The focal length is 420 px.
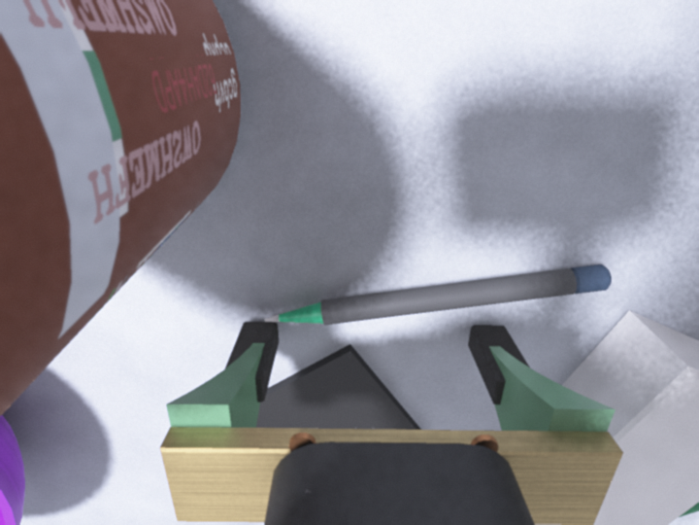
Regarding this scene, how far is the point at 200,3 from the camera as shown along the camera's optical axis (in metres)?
0.080

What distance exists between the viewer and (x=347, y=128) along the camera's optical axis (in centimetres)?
10.5

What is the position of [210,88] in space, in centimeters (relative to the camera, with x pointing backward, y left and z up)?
(-7.6, 2.5, 3.1)

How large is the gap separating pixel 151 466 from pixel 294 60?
0.156 metres

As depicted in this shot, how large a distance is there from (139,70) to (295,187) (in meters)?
0.062

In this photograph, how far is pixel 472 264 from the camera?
0.403ft

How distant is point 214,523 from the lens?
7.11 inches

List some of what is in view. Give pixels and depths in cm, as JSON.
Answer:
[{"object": "pen", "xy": [452, 296], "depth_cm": 12.0}, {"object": "block", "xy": [647, 419], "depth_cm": 11.4}, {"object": "tile", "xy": [334, 398], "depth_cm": 14.2}]

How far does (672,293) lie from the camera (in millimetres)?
127

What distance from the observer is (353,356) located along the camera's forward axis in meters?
0.134

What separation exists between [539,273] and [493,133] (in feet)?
0.139

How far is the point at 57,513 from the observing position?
0.582 ft

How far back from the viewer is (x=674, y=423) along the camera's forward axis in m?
0.114

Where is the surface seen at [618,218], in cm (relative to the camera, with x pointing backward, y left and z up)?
(-11.6, -7.5, 1.2)

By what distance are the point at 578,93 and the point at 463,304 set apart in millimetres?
60
